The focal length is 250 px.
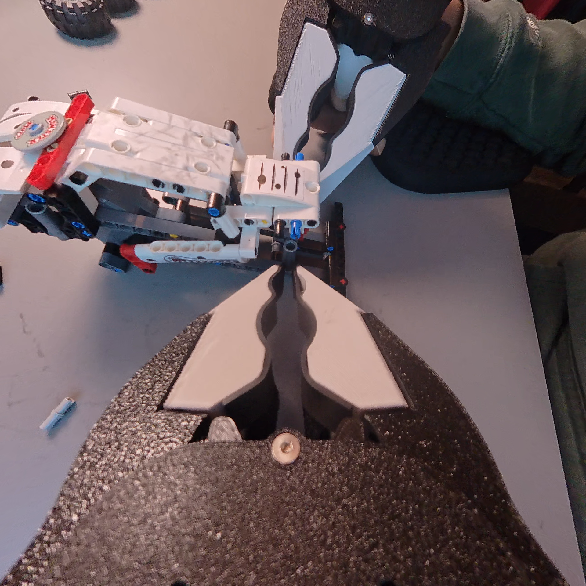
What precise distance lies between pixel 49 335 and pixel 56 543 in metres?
0.150

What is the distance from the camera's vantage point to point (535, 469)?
16.0 cm

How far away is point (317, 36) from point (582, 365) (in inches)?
10.25

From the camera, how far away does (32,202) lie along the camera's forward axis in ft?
0.359

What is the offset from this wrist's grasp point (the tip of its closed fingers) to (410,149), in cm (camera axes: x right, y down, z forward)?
(11.2, -12.2, 8.2)

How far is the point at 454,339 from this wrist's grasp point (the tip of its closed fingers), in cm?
13.7

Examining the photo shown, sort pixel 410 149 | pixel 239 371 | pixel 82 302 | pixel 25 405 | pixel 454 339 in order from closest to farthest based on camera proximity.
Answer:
pixel 239 371
pixel 25 405
pixel 82 302
pixel 454 339
pixel 410 149

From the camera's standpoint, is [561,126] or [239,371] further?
[561,126]

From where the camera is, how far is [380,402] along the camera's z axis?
65 mm

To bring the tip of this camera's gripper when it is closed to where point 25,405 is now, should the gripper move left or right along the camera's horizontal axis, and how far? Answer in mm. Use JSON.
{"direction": "left", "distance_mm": 145}

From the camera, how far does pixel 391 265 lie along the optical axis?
0.205m

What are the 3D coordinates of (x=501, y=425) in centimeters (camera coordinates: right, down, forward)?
(14.2, 9.0, 16.8)

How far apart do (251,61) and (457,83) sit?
21.9 cm

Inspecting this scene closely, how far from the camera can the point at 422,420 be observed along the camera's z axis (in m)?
0.061

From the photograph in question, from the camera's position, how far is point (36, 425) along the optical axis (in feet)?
0.429

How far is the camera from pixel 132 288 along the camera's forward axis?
166mm

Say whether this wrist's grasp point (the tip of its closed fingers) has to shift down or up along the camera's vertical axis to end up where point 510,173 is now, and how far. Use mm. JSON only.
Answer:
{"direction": "up", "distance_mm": 106}

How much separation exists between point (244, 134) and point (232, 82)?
0.078 m

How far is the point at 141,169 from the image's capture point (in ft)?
0.333

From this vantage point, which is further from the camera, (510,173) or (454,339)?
(510,173)

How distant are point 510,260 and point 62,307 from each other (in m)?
0.354

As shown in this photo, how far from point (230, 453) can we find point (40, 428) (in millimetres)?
150

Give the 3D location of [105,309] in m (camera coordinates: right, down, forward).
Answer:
(-0.121, 0.010, 0.158)

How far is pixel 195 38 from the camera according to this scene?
0.920 feet

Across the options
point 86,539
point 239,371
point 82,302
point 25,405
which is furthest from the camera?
point 82,302

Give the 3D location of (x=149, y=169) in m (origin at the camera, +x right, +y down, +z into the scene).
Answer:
(-0.060, -0.051, 0.102)

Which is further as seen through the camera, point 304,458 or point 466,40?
point 466,40
